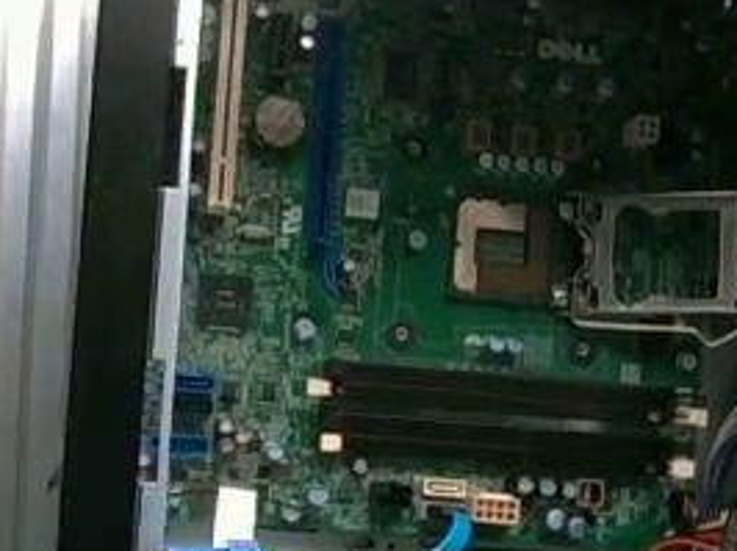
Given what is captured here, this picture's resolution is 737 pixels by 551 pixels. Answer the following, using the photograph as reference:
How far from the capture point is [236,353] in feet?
1.420

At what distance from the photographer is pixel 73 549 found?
0.854ft

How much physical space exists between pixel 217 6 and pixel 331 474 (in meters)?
0.191

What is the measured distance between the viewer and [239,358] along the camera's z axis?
0.433 meters

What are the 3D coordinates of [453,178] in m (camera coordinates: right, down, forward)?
(0.032, -0.038, 0.463)

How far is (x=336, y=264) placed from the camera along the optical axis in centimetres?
44.3

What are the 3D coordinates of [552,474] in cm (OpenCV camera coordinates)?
(7.3, 8.1, 45.4)

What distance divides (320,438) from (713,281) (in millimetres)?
170

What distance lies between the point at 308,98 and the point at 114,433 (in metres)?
0.219

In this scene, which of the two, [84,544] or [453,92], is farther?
[453,92]

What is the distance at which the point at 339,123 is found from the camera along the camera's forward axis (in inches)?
17.63

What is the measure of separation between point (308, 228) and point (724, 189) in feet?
0.567

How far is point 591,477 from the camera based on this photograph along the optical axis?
0.457 metres

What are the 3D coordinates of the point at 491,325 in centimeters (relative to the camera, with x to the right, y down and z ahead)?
(4.8, 2.1, 45.9)

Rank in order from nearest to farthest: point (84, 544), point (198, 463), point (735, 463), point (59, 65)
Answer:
point (84, 544), point (198, 463), point (59, 65), point (735, 463)

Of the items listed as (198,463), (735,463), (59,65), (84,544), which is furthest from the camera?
(735,463)

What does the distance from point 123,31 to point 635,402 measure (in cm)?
27.3

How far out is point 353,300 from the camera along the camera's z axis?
447 millimetres

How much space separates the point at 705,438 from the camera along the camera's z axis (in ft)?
1.581

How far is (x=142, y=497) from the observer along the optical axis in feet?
0.888

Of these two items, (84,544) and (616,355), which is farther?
(616,355)

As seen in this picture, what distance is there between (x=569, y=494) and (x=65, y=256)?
225 mm

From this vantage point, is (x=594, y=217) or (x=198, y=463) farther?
(x=594, y=217)
